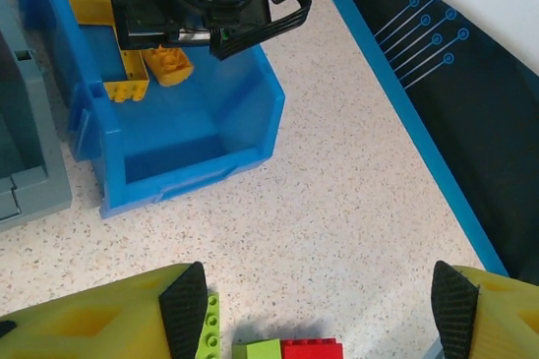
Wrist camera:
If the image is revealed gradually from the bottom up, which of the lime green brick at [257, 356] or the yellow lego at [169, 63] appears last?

the yellow lego

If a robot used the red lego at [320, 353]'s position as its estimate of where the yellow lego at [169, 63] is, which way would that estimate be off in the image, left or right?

right

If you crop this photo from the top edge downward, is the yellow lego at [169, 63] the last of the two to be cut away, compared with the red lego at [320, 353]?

no

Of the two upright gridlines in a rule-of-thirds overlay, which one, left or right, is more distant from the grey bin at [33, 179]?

right

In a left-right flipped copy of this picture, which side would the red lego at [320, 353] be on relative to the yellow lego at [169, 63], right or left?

left

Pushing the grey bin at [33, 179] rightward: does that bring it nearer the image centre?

yes

